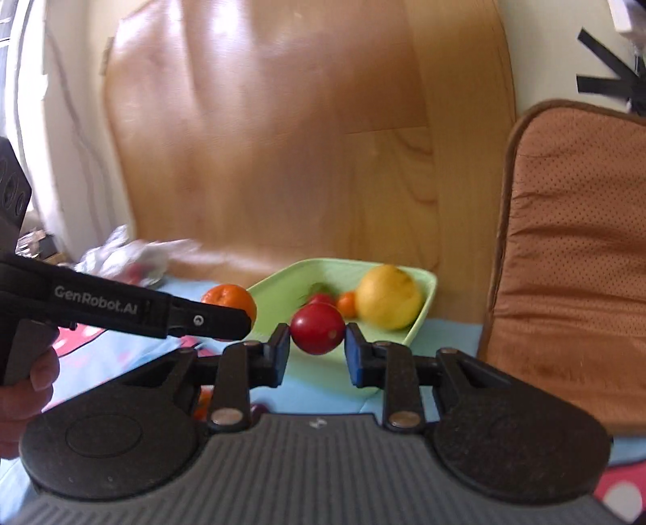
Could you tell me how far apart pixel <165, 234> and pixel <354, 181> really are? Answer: 44.3 centimetres.
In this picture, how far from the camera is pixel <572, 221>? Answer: 20.5 centimetres.
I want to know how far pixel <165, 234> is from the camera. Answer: 58.2 centimetres.
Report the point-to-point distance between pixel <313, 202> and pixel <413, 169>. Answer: 13.1 centimetres.
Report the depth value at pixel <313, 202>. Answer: 36.8 centimetres.
